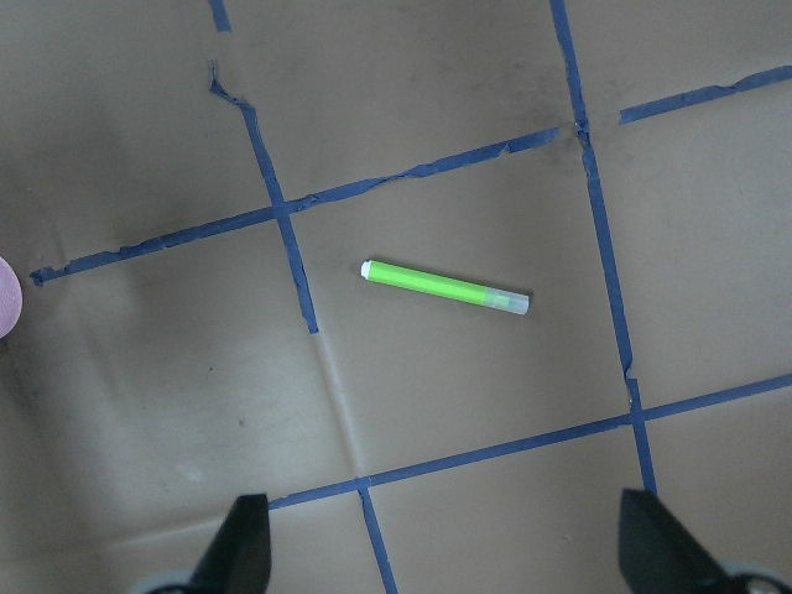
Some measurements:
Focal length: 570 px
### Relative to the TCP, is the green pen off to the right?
Yes.

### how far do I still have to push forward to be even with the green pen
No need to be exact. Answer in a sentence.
The axial distance from the jaws to the green pen is 29 centimetres.

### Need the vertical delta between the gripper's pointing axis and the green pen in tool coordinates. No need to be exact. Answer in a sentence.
Seen from the wrist camera, the green pen sits off the gripper axis vertically, at 4 centimetres up.

